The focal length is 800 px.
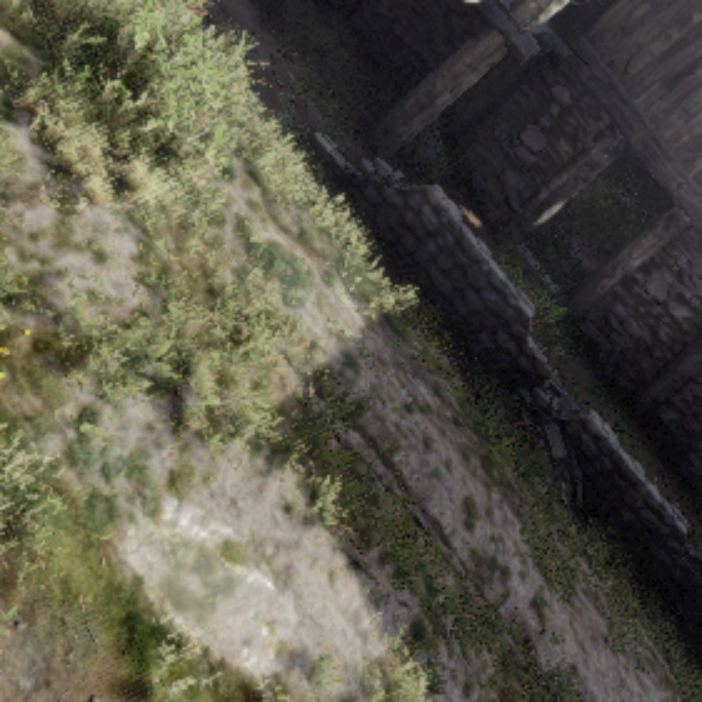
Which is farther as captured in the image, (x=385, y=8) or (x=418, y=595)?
(x=385, y=8)

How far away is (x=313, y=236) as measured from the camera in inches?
290

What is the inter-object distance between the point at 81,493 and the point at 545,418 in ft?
17.7

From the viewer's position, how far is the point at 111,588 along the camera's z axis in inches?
170

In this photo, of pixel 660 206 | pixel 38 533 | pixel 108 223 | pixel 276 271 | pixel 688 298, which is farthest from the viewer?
pixel 660 206

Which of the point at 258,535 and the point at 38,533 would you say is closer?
the point at 38,533

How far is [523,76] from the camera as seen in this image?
35.7 ft

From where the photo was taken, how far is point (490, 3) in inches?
343

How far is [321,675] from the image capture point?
4.82m

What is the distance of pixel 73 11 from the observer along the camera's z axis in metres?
6.18

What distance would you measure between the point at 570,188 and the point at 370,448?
21.0 ft

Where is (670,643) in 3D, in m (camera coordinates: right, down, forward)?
(3.21, 2.88, 7.92)

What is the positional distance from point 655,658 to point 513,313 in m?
3.62

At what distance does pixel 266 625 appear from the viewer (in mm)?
4781

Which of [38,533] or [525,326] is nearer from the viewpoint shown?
[38,533]

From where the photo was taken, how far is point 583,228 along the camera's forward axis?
48.4 feet

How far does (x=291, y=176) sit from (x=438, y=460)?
2.97 m

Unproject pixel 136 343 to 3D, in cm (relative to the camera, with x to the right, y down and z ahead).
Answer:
(-125, -8, 515)

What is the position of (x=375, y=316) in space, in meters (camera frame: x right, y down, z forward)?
(0.26, -0.34, 7.27)

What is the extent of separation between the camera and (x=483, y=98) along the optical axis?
36.6ft

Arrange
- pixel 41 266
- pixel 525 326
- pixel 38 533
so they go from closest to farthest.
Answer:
pixel 38 533 → pixel 41 266 → pixel 525 326

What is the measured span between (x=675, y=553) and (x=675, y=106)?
19.3 ft

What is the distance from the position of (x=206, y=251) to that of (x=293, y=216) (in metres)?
1.38
